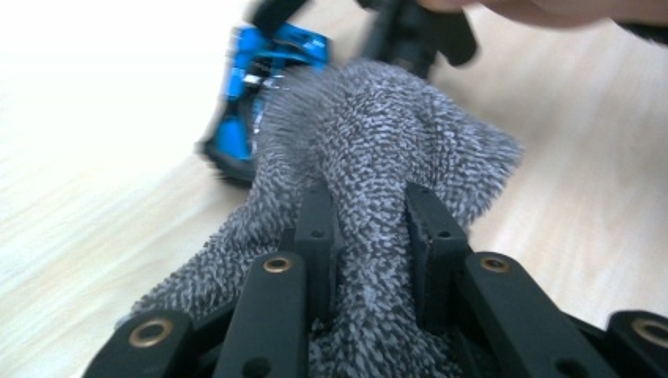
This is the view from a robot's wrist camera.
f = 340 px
A straight line from the spot at pixel (580,309) to the grey fuzzy cloth at pixel (378,158) would be 17.6 centimetres long.
A straight line from the spot at pixel (276,55) to the spot at pixel (93,178) would be 13.4 centimetres long.
A straight line from the car at pixel (244,111) to the spot at pixel (317,266) would be 15.2 centimetres long.
A straight line from the spot at pixel (197,240) to the spot at pixel (43,96) would be 15.2 centimetres long.
When the car at pixel (244,111) and the grey fuzzy cloth at pixel (378,158) are compared by camera distance, the farther is the car.
In terms of distance to the camera, between the spot at pixel (317,266) and the spot at pixel (580,309) the larger belongs to the spot at pixel (580,309).
